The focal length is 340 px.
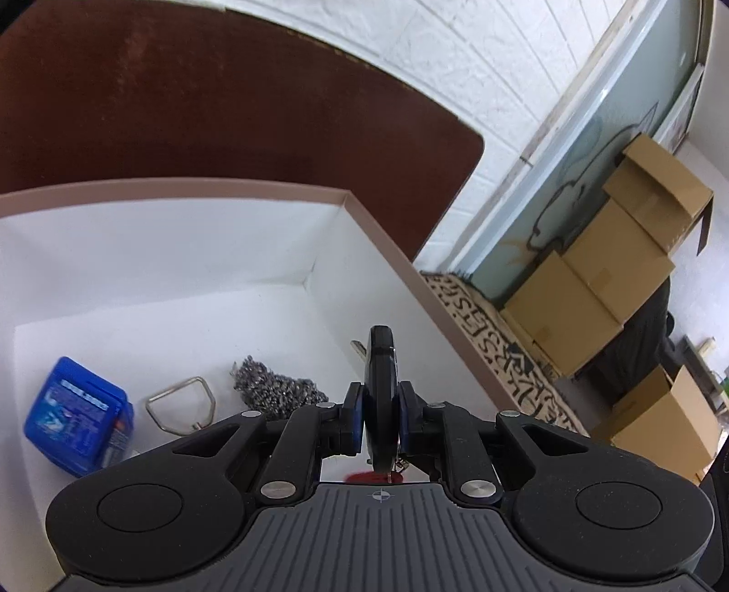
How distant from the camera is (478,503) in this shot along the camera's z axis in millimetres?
56

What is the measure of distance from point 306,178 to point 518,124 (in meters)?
0.41

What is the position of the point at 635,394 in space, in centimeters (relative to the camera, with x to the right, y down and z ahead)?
(102.6, 33.9, 103.6)

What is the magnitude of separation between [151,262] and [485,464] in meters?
0.26

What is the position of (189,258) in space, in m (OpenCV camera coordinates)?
(-0.149, -0.040, 0.239)

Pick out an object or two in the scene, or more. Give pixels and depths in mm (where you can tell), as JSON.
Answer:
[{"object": "blue box", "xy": [77, 417]}, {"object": "container", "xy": [387, 246], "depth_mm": 268}, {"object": "black car key", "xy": [381, 396], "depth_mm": 119}, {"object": "metal ring", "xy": [180, 402]}, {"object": "steel scourer", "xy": [278, 391], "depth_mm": 222}]

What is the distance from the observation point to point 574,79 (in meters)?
0.45

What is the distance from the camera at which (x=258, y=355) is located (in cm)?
27.5

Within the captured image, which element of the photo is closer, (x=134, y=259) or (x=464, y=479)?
(x=464, y=479)

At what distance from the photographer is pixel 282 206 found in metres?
0.26

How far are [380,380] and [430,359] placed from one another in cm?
13.5

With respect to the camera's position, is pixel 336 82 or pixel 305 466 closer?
pixel 305 466

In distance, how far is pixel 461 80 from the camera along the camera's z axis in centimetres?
34.4

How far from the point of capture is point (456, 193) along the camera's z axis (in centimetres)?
44.7

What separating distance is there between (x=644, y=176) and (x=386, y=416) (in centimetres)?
115.7

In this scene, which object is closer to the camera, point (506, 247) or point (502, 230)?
point (502, 230)

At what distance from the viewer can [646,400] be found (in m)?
0.90

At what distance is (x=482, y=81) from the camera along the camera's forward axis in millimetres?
362
